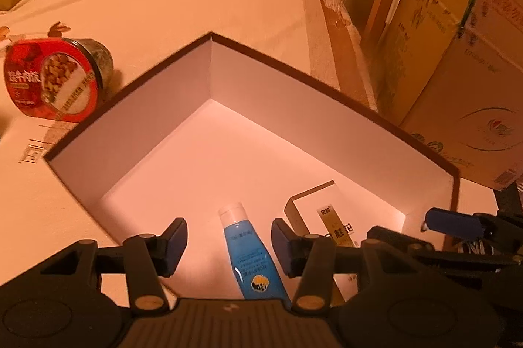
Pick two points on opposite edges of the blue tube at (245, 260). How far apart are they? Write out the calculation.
Physical span ≈ 4.1 cm
Edges: (231, 267), (268, 251)
Apparent span = √((268 - 231)² + (267 - 251)²) = 40 px
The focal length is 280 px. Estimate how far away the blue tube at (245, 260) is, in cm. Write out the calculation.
Distance = focal length × physical span / apparent span = 280 × 4.1 / 40 = 28.7 cm
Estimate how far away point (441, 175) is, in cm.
24.2
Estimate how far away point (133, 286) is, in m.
0.067
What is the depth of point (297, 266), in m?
0.099
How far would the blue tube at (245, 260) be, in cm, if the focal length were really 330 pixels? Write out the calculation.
Distance = focal length × physical span / apparent span = 330 × 4.1 / 40 = 33.8 cm
